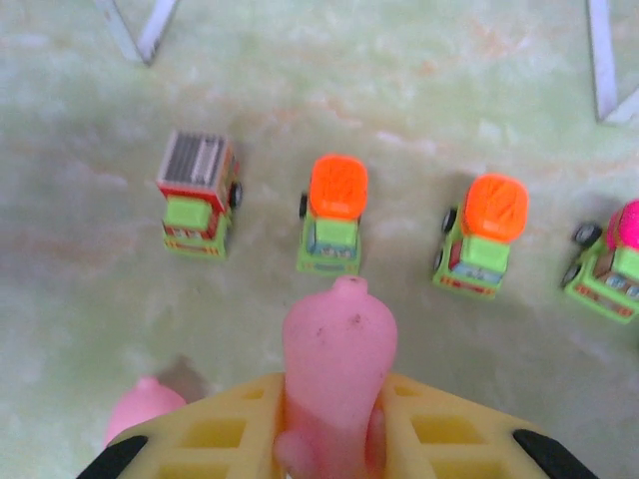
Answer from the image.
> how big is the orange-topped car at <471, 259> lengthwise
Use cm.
6 centimeters.
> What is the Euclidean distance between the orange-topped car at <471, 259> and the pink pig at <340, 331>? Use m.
Roughly 0.11 meters in a straight line.
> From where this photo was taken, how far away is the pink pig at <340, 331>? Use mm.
Depth: 73 millimeters.
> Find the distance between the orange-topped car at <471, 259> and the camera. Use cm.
Estimated at 16 centimeters.
